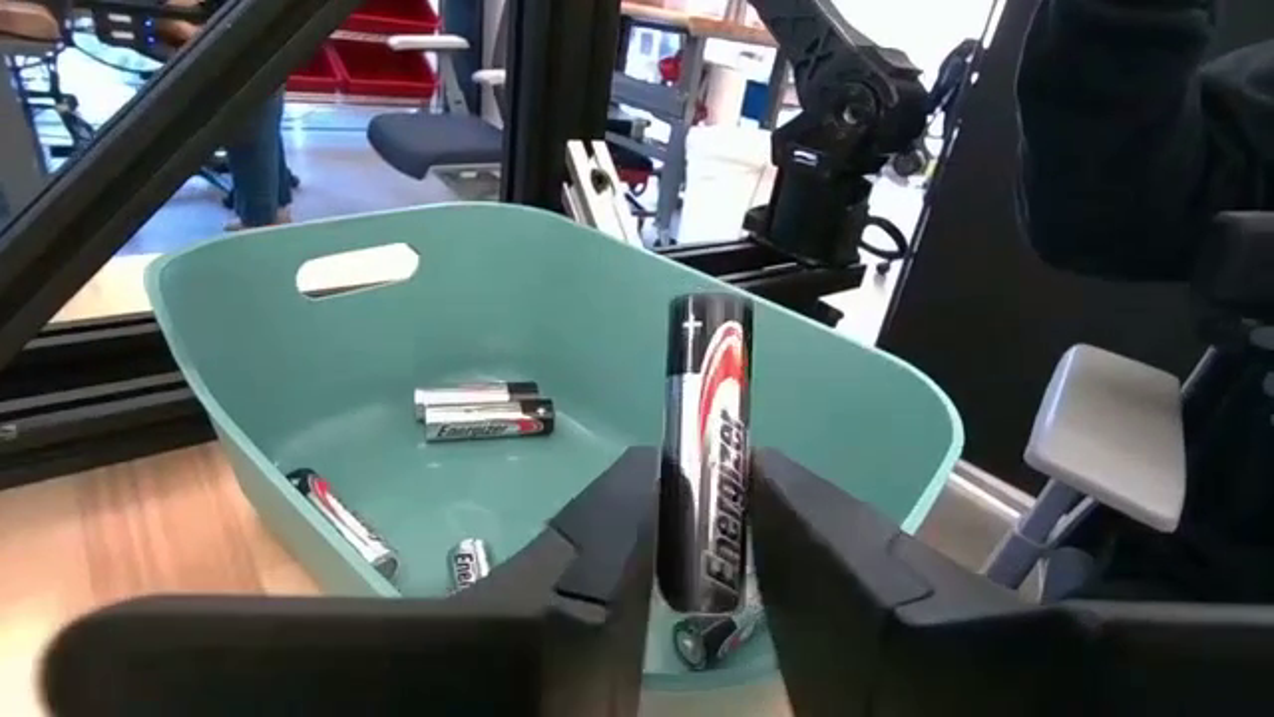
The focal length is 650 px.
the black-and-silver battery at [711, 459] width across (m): 0.013
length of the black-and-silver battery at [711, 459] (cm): 4.8
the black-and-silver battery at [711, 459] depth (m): 0.096
